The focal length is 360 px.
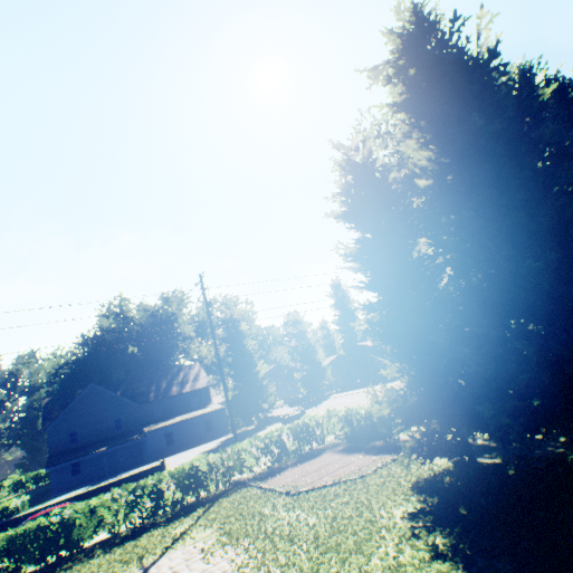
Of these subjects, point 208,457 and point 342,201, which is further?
point 208,457

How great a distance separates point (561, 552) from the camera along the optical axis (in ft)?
20.9

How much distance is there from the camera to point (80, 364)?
213 ft

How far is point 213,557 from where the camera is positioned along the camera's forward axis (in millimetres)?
10957

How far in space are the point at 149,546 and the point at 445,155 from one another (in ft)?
53.5

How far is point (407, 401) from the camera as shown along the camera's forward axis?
40.7 feet

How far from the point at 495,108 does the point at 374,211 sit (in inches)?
192

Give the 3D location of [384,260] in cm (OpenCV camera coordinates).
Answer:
(345, -95, 1234)

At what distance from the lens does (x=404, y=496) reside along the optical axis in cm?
1086

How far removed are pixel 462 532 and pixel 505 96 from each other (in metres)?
11.0

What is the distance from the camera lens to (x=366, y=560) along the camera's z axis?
8.04m

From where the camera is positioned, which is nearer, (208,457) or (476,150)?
(476,150)

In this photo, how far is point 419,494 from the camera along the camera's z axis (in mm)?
10681

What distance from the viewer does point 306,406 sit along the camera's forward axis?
54.7 meters

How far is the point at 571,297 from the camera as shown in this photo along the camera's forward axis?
7.82 metres

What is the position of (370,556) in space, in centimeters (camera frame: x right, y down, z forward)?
(183, 580, 817)

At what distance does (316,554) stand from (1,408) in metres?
98.3

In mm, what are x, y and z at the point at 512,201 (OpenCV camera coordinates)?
(5301, -2022, 8104)

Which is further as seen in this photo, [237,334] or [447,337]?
[237,334]

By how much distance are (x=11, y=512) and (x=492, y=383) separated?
110 ft

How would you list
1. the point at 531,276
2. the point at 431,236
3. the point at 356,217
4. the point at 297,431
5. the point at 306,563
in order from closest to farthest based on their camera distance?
the point at 531,276 → the point at 306,563 → the point at 431,236 → the point at 356,217 → the point at 297,431

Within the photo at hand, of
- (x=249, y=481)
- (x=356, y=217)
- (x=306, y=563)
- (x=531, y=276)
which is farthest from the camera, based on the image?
(x=249, y=481)

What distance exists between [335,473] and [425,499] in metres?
6.00
